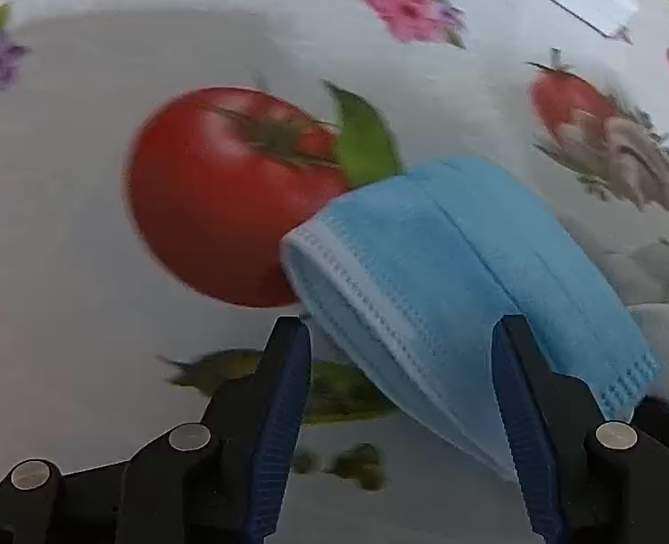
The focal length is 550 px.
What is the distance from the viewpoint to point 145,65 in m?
0.149

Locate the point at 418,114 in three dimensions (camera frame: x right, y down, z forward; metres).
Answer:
(0.029, -0.055, 0.185)

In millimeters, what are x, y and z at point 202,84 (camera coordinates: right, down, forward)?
(-40, -55, 155)

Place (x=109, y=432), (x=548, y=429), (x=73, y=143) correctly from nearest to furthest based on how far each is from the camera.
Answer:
1. (x=548, y=429)
2. (x=109, y=432)
3. (x=73, y=143)

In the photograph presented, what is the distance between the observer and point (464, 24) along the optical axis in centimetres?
22.1

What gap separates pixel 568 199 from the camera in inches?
7.84

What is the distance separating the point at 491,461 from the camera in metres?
0.123

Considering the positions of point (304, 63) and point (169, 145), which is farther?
point (304, 63)

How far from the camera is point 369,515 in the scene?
0.416 feet

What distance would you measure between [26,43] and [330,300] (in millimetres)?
117

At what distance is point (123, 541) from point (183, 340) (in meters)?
0.068

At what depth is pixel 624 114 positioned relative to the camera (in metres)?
0.247

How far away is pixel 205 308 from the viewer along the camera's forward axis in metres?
0.132

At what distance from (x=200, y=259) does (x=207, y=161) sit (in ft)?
0.095

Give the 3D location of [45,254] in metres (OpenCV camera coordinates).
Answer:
(-0.070, -0.002, 0.120)

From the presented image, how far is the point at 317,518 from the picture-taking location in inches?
4.80

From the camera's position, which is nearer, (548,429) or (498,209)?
(548,429)

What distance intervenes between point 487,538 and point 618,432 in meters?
0.075

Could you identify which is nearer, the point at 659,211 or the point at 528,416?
the point at 528,416

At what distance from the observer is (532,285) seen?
12.5 cm

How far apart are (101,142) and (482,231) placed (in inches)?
4.02

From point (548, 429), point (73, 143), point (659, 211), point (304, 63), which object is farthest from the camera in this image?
point (659, 211)
